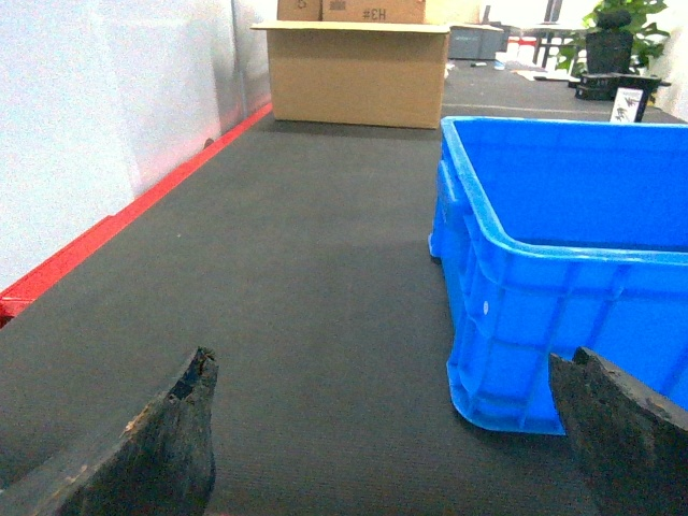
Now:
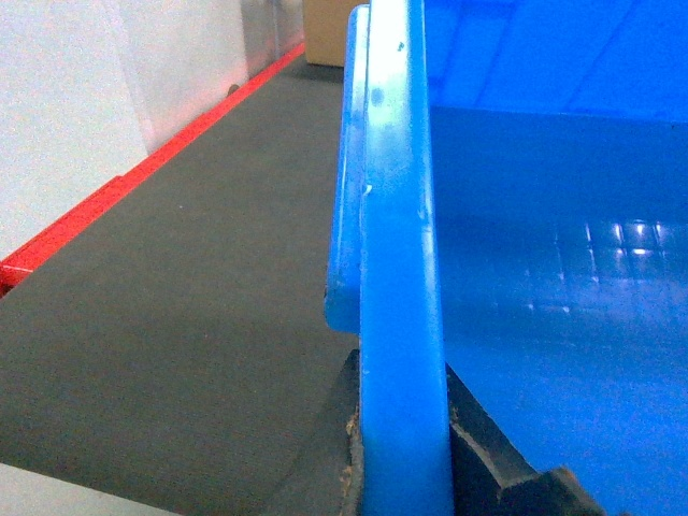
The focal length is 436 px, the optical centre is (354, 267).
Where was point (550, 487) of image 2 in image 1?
on the gripper
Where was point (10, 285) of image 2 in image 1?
[11, 314]
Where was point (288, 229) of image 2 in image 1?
[287, 246]
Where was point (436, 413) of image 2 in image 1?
moved
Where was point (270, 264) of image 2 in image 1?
[277, 274]
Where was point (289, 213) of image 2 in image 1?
[285, 234]
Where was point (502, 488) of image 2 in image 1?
on the gripper
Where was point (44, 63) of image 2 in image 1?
[45, 107]
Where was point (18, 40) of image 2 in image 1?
[24, 84]
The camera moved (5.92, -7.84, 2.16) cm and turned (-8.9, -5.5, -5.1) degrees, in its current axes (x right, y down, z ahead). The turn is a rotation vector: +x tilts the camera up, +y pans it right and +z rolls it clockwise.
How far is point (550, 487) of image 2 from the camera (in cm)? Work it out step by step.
In image 1: it moves with the camera, so can't triangulate
Estimated depth ≈ 6.3 cm
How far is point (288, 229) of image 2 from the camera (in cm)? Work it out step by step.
In image 1: (287, 246)
Lens distortion: small
With the camera's turn undone = (287, 246) rotated by (8.9, 5.5, 5.1) degrees = (334, 174)
Parallax in y = 174 - 229 = -55 px
Pixels from centre = 174 - 267 = -93 px
Depth = (focal length × move down - pixels from centre × move ahead) / parallax = (436 × (-7.84) - (-93) × 2.16) / (-55) = (-3418.24 - (-200.88)) / (-55) = -3217.36 / (-55) = 58.5 cm
